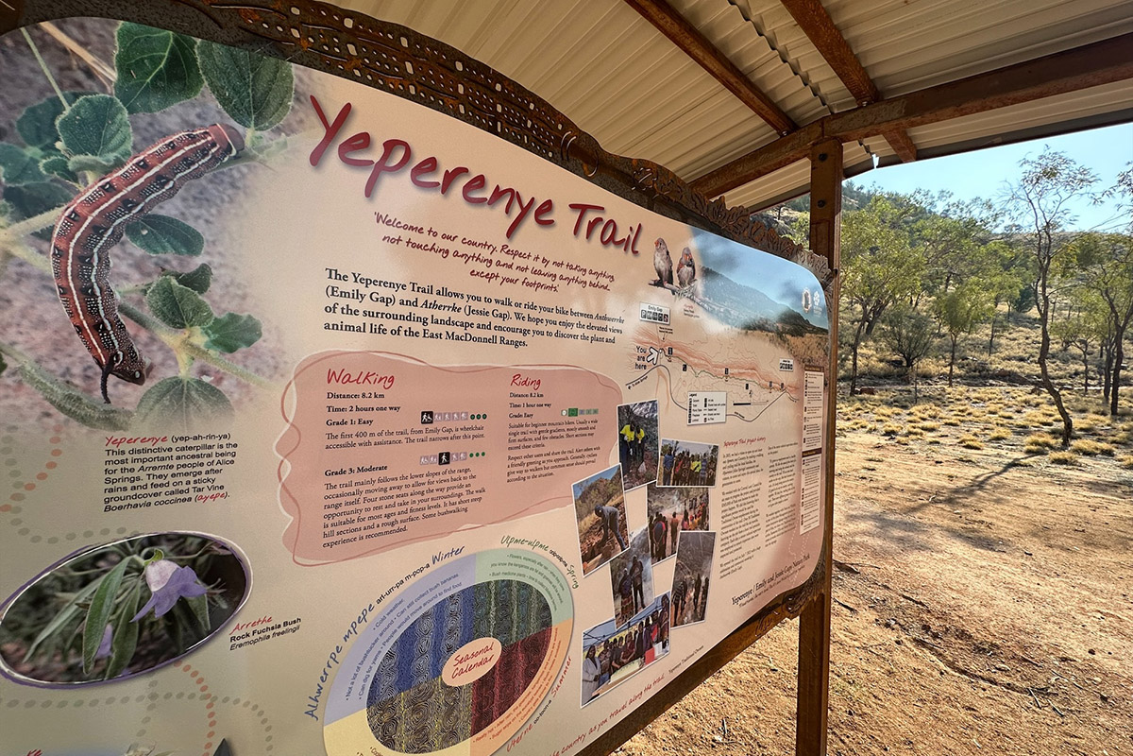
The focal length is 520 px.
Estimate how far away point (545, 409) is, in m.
0.78
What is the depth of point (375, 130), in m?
0.62
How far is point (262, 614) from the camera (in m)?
0.58
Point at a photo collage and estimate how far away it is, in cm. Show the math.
Position in the image: (645, 545)
Opposite edges: (624, 679), (656, 403)
Size in pixels = sqrt((656 - 624)^2 + (679 - 403)^2) = 278 px
True size: about 50.0 cm
Distance from the camera = focal length * true size / size in pixels = 520 * 50.0 / 278 = 93.5 cm
